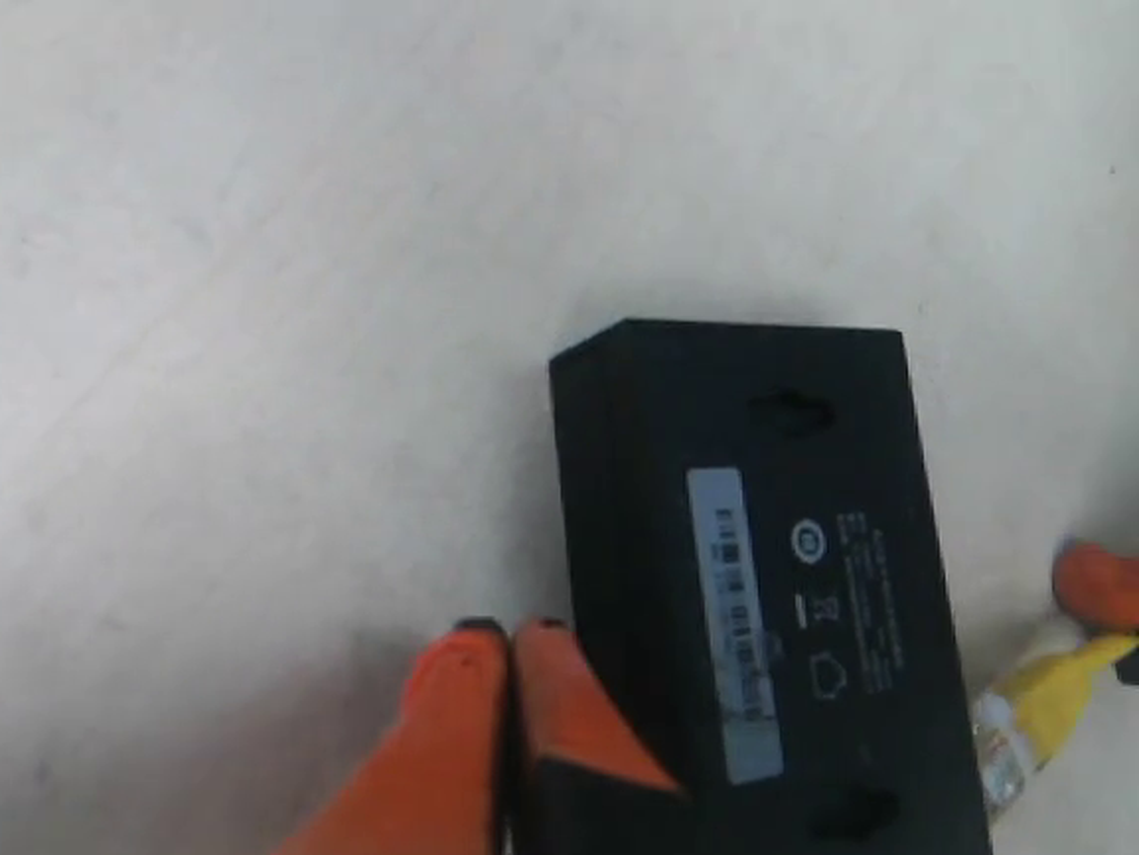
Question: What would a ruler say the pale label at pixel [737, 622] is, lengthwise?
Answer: 0.037 meters

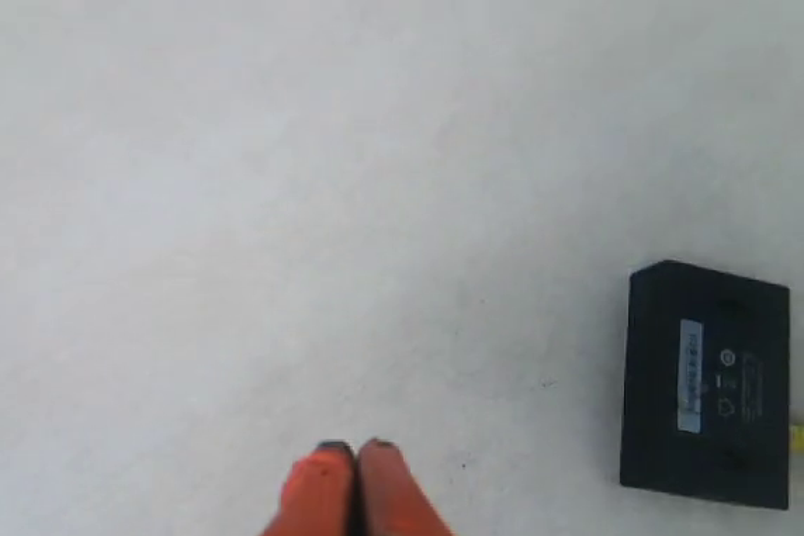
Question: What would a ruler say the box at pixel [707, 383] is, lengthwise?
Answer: 0.080 meters

